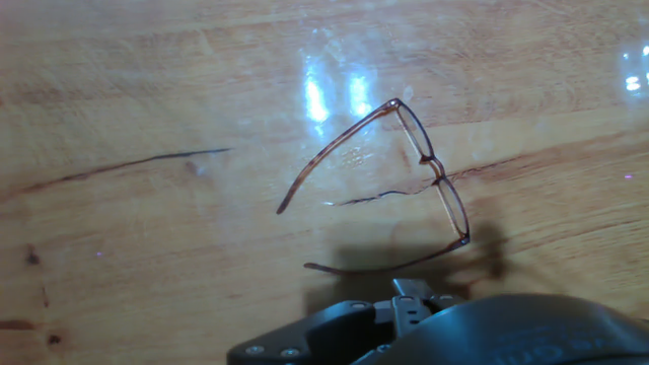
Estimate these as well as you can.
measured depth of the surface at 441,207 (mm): 395
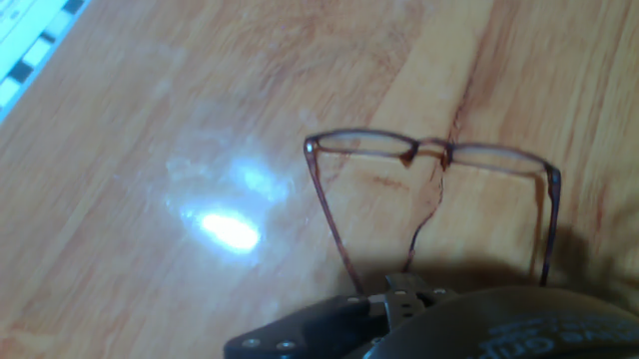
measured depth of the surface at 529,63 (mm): 263
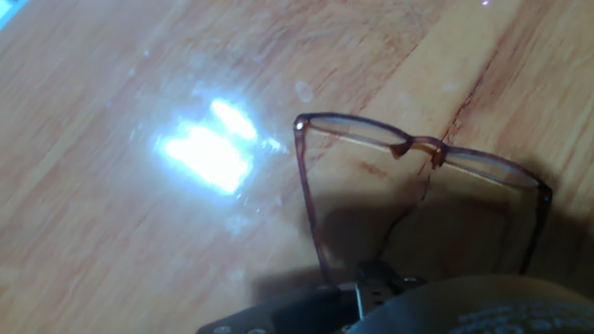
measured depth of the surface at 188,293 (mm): 232
